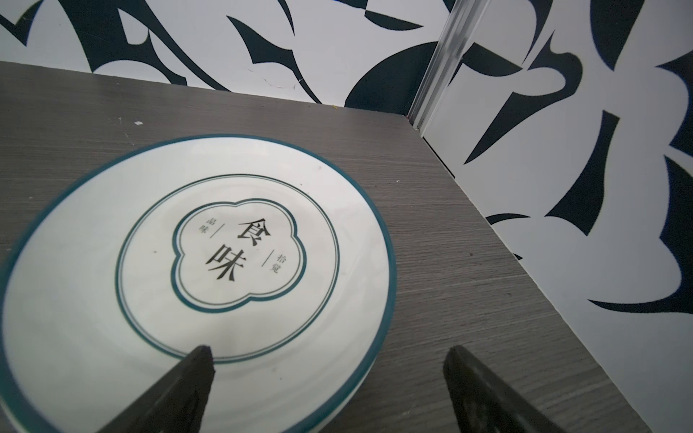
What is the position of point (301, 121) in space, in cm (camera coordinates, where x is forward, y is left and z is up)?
(36.4, 4.8, 13.6)

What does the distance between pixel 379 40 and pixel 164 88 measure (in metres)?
0.337

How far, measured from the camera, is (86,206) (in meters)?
0.140

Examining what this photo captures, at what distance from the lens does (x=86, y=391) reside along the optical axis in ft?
0.310

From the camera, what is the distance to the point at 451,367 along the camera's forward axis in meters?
0.092

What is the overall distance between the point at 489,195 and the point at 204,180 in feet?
1.199

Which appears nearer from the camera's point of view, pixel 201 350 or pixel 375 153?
pixel 201 350

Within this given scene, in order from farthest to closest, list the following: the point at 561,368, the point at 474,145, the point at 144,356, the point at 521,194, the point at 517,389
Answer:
the point at 474,145
the point at 521,194
the point at 561,368
the point at 517,389
the point at 144,356

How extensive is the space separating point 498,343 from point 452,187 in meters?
0.207

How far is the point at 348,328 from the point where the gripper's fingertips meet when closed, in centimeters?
3.5

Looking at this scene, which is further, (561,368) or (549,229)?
(549,229)

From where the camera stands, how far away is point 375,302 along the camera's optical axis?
133mm

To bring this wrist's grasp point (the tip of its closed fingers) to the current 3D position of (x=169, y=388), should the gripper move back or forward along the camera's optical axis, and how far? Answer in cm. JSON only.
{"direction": "back", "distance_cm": 2.4}

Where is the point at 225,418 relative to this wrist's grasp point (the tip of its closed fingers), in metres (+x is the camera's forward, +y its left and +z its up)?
(0.002, 0.044, -0.024)

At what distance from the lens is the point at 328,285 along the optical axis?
0.153 meters

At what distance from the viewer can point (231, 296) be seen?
0.140 metres

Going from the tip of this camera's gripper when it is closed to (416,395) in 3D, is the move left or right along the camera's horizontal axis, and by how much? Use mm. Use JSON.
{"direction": "right", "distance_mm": 52}

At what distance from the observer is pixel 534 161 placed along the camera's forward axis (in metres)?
0.295

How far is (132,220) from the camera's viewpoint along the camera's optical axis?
150 mm

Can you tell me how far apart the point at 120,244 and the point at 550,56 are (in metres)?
0.445

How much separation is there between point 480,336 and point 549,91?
10.89 inches

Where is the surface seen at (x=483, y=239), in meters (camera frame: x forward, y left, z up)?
(0.282, -0.175, -0.023)

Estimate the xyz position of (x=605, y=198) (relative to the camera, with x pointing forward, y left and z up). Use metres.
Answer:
(0.235, -0.264, 0.018)

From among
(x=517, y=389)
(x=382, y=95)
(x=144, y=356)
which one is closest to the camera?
(x=144, y=356)

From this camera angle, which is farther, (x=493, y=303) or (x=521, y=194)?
(x=521, y=194)

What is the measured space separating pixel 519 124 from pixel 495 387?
1.146 feet

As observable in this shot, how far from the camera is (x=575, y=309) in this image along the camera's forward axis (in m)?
0.253
